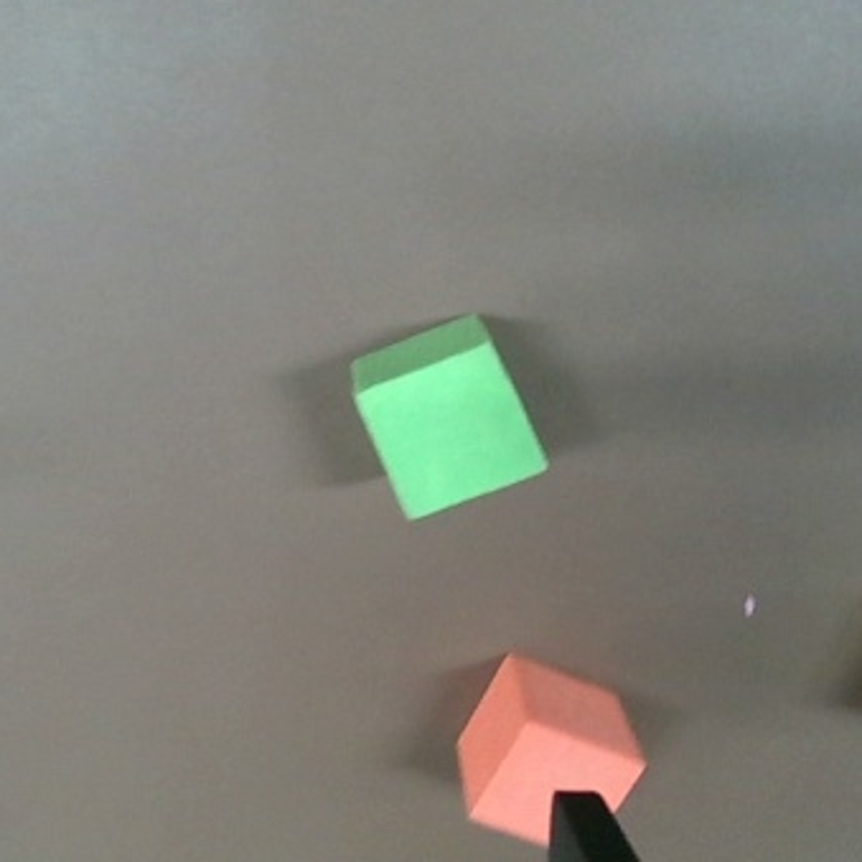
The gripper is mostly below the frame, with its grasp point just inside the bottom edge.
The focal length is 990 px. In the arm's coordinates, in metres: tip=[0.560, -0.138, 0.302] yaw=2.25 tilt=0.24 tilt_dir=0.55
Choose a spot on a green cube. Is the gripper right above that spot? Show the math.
Green cube: at (446, 415)
Going straight down, the gripper lands at: (321, 390)
Offset right in the image ≈ 0.051 m
Offset up in the image ≈ 0.005 m (measured in the arm's xy plane; from this camera angle, the point appears below the landing spot)
Image right, in the arm's axes = (cos(yaw), sin(yaw)) = (cos(2.25), sin(2.25)) = (-0.628, 0.778)
Image up, in the arm's axes = (-sin(yaw), cos(yaw)) = (-0.778, -0.628)
Move = offset right × image right + offset up × image up = 0.051 × (-0.628, 0.778) + 0.005 × (-0.778, -0.628) = (-0.036, 0.037) m
Goal = tip + move = (0.560, -0.138) + (-0.036, 0.037) = (0.524, -0.101) m
Length of the move = √((-0.036)² + 0.037²) = 0.052 m
Lined up (within 0.02 m)? 0.052 ≥ 0.02, so no
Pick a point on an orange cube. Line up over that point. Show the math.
Orange cube: at (547, 743)
Going straight down, the gripper lands at: (321, 390)
Offset right in the image ≈ 0.103 m
Offset up in the image ≈ -0.154 m
Image right, in the arm's axes = (cos(yaw), sin(yaw)) = (cos(2.25), sin(2.25)) = (-0.628, 0.778)
Image up, in the arm's axes = (-sin(yaw), cos(yaw)) = (-0.778, -0.628)
Move = offset right × image right + offset up × image up = 0.103 × (-0.628, 0.778) + (-0.154) × (-0.778, -0.628) = (0.055, 0.177) m
Goal = tip + move = (0.560, -0.138) + (0.055, 0.177) = (0.615, 0.039) m
Length of the move = √(0.055² + 0.177²) = 0.185 m
Lined up to begin with (within 0.02 m)? 0.185 ≥ 0.02, so no
